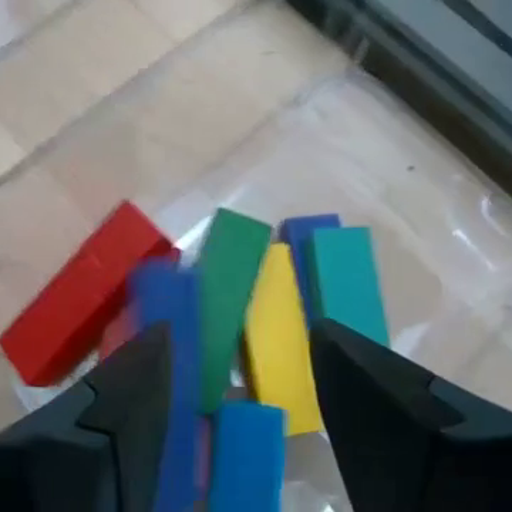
Query: Suppose the teal bar at (343,286) gets bumped rightward in the photo. Does that move it toward the centre?
Result: no
Query: In image pixels, stepping by dx = x of the green bar at (229,278) minus x of the red bar at (81,290) moves you which way, left or right?
Result: right
Query: If a scanner bar swept this photo starting at its right side, which would it pass over sooner, the teal bar at (343,286) or the green bar at (229,278)?
Result: the teal bar
Query: If the aim is to nudge the red bar at (81,290) so it ends up further from the yellow bar at (278,334), should the gripper contact the red bar at (81,290) on its right or left side from the camera's perspective?
Result: right
